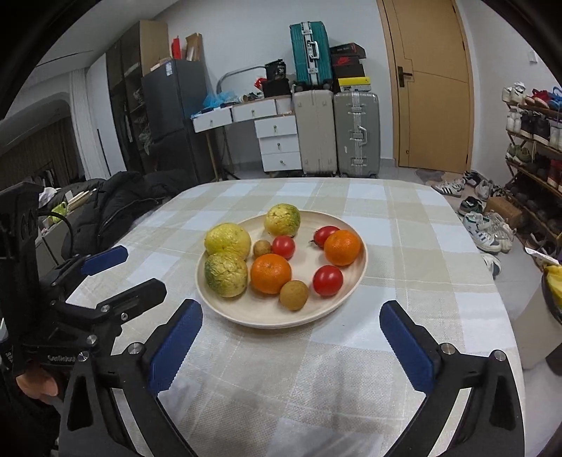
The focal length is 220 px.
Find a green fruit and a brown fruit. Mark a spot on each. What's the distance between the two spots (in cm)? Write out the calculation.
Green fruit: at (226, 274), depth ~ 20.0 cm
Brown fruit: at (294, 294), depth ~ 19.2 cm
Difference in the image plane ~ 6.8 cm
Depth difference = 20.0 - 19.2 = 0.8 cm
Distance = sqrt(difference in the image plane**2 + depth difference**2) = sqrt(6.8**2 + 0.8**2) = 6.8 cm
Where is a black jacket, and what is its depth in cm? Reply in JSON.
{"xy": [116, 207], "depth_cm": 59.0}
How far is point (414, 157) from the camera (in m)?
1.830
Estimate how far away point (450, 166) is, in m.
1.737
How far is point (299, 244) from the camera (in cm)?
28.8
